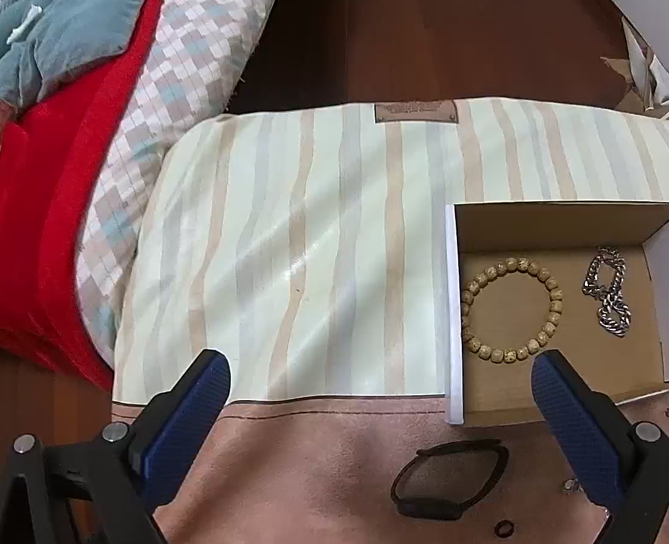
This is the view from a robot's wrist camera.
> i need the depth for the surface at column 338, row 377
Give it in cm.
approx. 24.7 cm
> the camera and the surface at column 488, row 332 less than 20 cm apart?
no
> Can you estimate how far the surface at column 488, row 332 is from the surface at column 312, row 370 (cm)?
approx. 12.2 cm
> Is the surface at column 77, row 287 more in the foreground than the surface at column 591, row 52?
yes
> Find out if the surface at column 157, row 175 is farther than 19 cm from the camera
yes
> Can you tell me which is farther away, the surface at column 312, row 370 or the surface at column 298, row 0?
the surface at column 298, row 0
